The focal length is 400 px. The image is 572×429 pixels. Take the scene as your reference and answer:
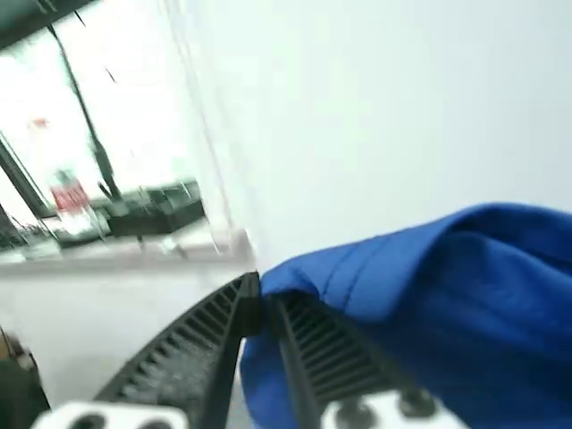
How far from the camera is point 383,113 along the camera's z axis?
1.668 ft

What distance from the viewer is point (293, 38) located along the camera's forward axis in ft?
1.723

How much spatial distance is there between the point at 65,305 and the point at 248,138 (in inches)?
24.40

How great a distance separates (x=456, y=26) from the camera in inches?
17.87

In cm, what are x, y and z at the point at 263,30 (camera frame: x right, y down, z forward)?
(-2.8, -24.5, 53.7)

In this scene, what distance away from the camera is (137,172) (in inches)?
33.11

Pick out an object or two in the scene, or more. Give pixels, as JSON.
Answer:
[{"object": "shirt", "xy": [448, 304]}]

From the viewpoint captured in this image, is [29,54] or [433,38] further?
[29,54]

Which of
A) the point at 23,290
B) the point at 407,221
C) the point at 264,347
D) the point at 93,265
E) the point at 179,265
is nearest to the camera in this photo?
the point at 264,347

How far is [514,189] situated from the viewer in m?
0.479

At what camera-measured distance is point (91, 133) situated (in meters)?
0.864

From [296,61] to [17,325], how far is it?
0.968 metres

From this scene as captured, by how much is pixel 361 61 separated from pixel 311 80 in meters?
0.068

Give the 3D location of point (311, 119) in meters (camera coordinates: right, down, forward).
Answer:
(0.036, -0.130, 0.544)

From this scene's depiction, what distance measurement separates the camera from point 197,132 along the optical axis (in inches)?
24.20

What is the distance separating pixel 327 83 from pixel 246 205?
219 millimetres

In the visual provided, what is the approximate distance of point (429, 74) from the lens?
1.567 feet

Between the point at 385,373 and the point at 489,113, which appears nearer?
the point at 385,373
